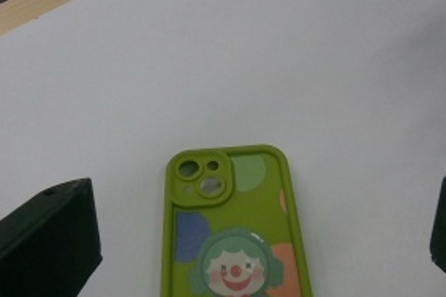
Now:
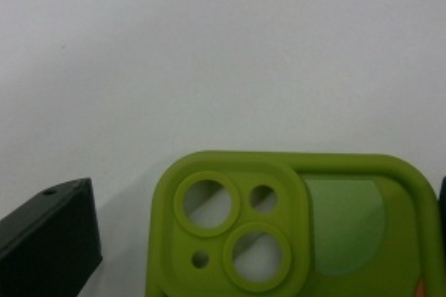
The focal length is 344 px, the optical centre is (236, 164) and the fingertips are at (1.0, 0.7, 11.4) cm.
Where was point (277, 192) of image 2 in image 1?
[218, 163]
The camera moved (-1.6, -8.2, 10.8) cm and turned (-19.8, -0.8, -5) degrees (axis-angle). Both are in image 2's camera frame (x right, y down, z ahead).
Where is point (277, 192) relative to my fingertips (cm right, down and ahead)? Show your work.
Same point in image 1: (218, 163)
Lens distortion: small
With the camera's turn undone = (218, 163) rotated by (19.8, 0.8, 5) degrees = (227, 38)
Shift in y = 38 − 192 = -154 px
Pixels from centre = 38 − 164 = -126 px
Depth = (focal length × move down − pixels from centre × move ahead) ÷ shift = (344 × (-8.2) − (-126) × 10.8) ÷ (-154) = (-2820.8 − (-1360.8)) ÷ (-154) = -1460 ÷ (-154) = 9.5 cm
Right of the camera = (x − centre x) × depth ÷ focal length = (277 − 236) × 9.5 ÷ 344 = 1.1 cm
Down from the camera = (y − centre y) × depth ÷ focal length = (192 − 164) × 9.5 ÷ 344 = 0.8 cm
Offset = (right, down, depth) − fingertips = (1.1, 0.8, 9.5) − (1.0, 0.7, 11.4) = (0.1, 0.1, -1.9) cm
Is that point where the fingertips would close? yes
